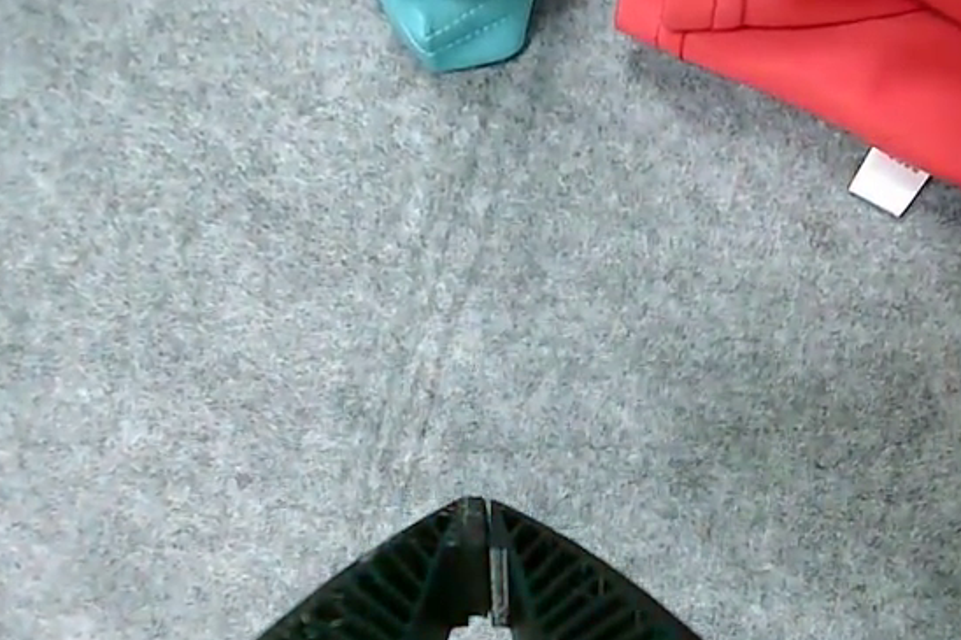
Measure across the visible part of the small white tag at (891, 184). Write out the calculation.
Actual size ≈ 1.5 cm
Endpoints: (860, 168), (916, 197)
Size in the image = √((916 - 860)² + (197 - 168)²) = 63 px
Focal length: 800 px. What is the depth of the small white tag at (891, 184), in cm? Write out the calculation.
Depth = focal length × actual size / size in the image = 800 × 1.5 / 63 = 19.0 cm
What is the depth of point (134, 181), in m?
0.210
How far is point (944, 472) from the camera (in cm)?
19.7
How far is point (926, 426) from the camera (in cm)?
19.7
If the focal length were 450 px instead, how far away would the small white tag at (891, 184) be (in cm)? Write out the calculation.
Depth = focal length × actual size / size in the image = 450 × 1.5 / 63 = 10.7 cm
